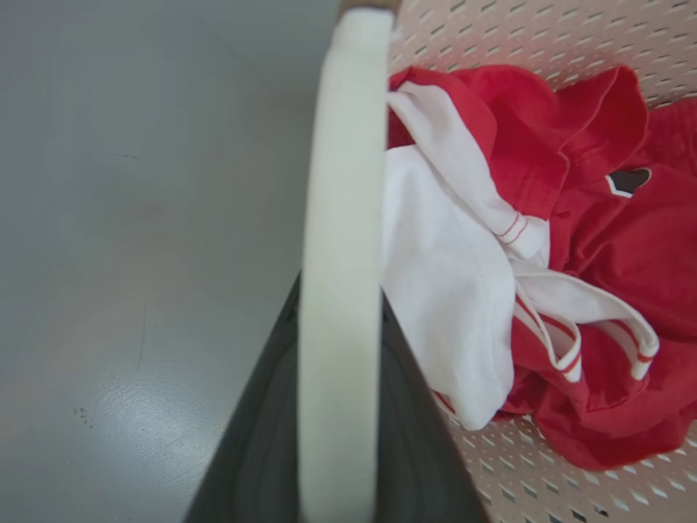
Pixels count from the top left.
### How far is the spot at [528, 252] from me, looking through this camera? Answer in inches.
6.6

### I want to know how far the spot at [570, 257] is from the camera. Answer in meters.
0.204

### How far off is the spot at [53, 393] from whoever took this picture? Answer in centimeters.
25.0

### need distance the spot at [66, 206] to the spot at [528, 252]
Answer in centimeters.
29.7

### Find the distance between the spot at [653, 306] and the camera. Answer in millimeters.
198

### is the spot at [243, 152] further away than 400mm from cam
No.

